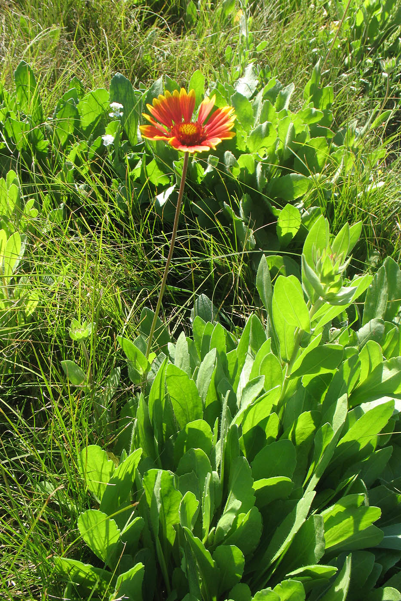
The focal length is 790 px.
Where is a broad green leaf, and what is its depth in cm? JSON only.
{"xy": [285, 533], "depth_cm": 52.4}
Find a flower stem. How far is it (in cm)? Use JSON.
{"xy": [169, 255], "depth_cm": 53.3}
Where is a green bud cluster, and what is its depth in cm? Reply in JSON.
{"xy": [327, 262], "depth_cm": 53.0}
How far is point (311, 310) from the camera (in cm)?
55.2
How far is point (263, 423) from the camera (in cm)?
58.0
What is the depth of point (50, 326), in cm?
70.5
